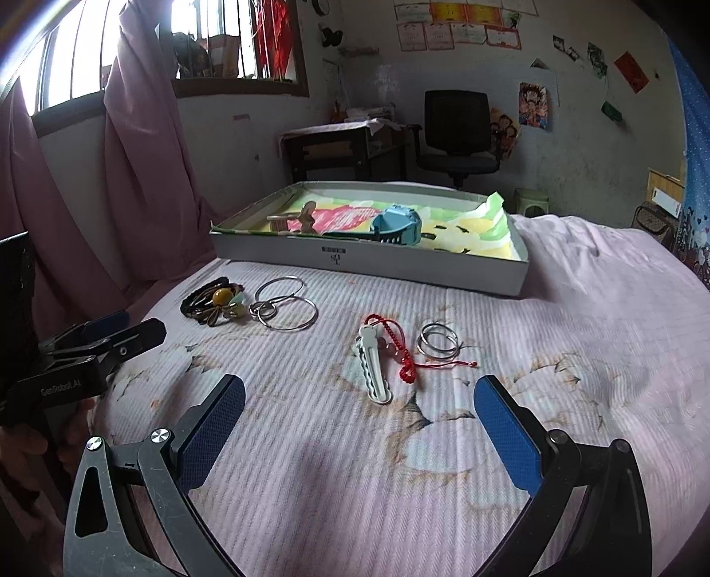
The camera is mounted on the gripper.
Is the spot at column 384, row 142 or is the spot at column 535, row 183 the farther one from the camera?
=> the spot at column 535, row 183
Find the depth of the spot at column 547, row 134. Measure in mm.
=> 1436 mm
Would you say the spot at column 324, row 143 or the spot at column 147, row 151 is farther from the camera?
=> the spot at column 324, row 143
